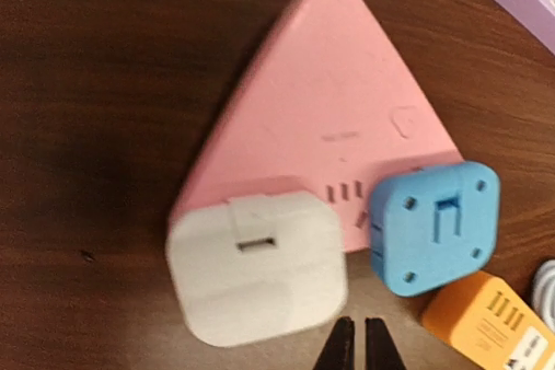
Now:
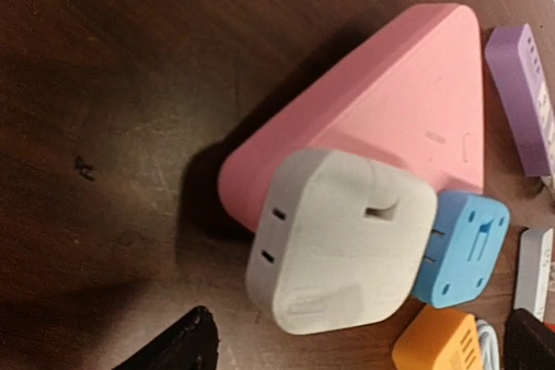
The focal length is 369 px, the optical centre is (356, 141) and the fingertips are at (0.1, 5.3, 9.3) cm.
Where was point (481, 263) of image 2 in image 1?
[465, 235]
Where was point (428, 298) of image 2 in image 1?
[390, 289]
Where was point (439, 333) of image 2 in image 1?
[457, 304]
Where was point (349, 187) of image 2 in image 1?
[211, 239]
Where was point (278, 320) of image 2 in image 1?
[205, 342]
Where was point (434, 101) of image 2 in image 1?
[318, 106]
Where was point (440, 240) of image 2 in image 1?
[379, 235]
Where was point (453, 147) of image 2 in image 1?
[376, 132]
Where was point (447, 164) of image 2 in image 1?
[374, 153]
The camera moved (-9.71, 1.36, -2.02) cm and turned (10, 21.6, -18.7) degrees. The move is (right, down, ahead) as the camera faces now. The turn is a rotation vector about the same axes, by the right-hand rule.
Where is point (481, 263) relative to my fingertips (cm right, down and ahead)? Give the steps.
In image 1: (465, 235)
Lens distortion: large, but it has little effect on this depth
Without the rotation = (465, 235) rotated by (-10, -21.6, 18.7) degrees = (279, 313)
Shift in x = 279 - 481 = -202 px
Pixels from centre = 279 - 356 = -77 px
Depth = (focal length * move right - pixels from centre * move ahead) / shift = (369 * (-9.71) - (-77) * (-2.02)) / (-202) = (-3582.99 - 155.54) / (-202) = -3738.53 / (-202) = 18.5 cm
Right of the camera ≈ 6.7 cm
Down from the camera ≈ 6.6 cm
From the fingertips = (right, down, depth) - fingertips = (6.7, 6.6, 18.5) - (0.1, 5.3, 9.3) = (6.6, 1.3, 9.2) cm
If I closed now, would that point be between the fingertips? no
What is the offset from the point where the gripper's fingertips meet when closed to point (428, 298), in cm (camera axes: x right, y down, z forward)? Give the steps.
In image 1: (390, 289)
Lens distortion: large, but it has little effect on this depth
Without the rotation = (390, 289) rotated by (-10, -21.6, 18.7) degrees = (175, 362)
Shift in x = 175 - 428 = -253 px
Pixels from centre = 175 - 356 = -181 px
Depth = (focal length * move right - pixels from centre * move ahead) / shift = (369 * (-9.71) - (-181) * (-2.02)) / (-253) = (-3582.99 - 365.62) / (-253) = -3948.61 / (-253) = 15.6 cm
Right of the camera ≈ 3.3 cm
Down from the camera ≈ 7.1 cm
From the fingertips = (right, down, depth) - fingertips = (3.3, 7.1, 15.6) - (0.1, 5.3, 9.3) = (3.2, 1.8, 6.3) cm
If I closed now, would that point be between the fingertips? no
